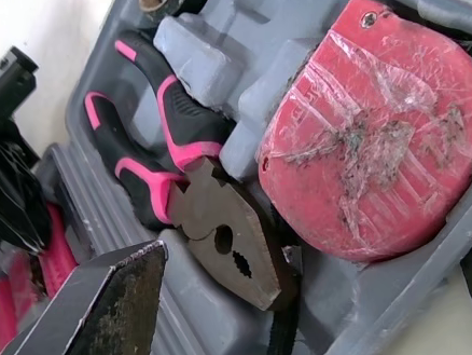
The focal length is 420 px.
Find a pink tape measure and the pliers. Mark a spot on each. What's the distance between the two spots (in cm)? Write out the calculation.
Pink tape measure: pixel (379, 152), depth ~ 9.0 cm
Pliers: pixel (195, 175), depth ~ 14.1 cm
Difference across the image ~ 4.9 cm
Depth difference = 14.1 - 9.0 = 5.1 cm
Distance = sqrt(difference across the image**2 + depth difference**2) = sqrt(4.9**2 + 5.1**2) = 7.1 cm
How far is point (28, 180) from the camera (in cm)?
20.7
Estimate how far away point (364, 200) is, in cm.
9.0
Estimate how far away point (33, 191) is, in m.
0.207
